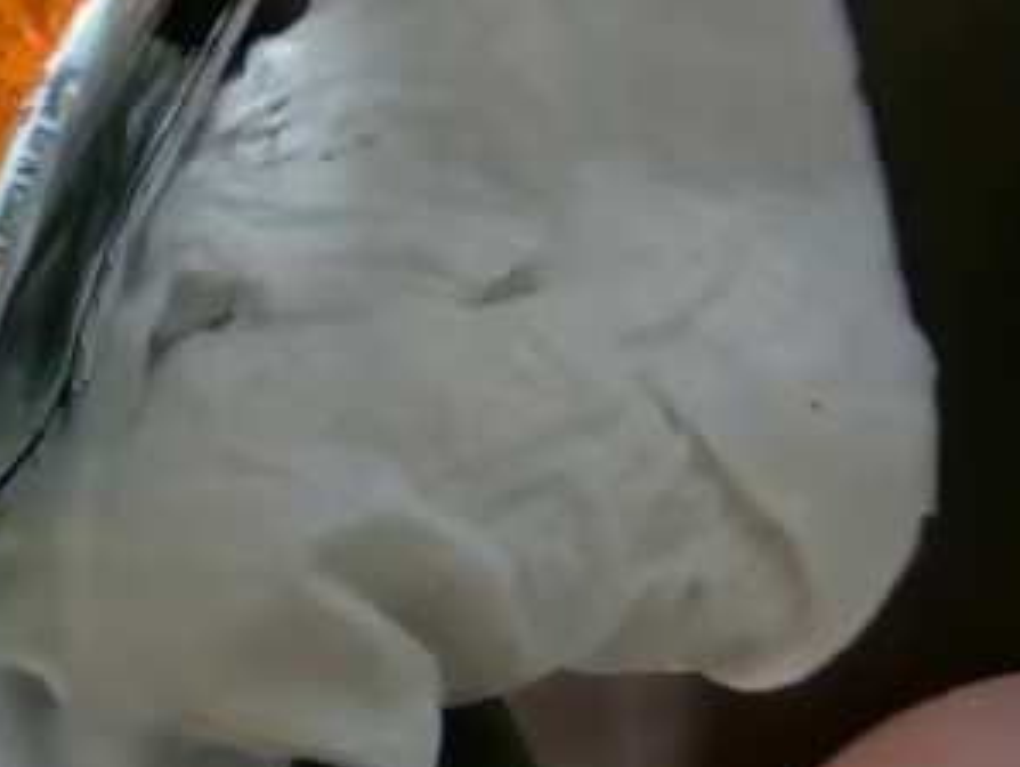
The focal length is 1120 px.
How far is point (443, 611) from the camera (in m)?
0.09
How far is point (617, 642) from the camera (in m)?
0.10
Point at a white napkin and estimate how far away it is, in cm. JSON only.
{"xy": [504, 436], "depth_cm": 9.6}
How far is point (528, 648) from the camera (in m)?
0.09
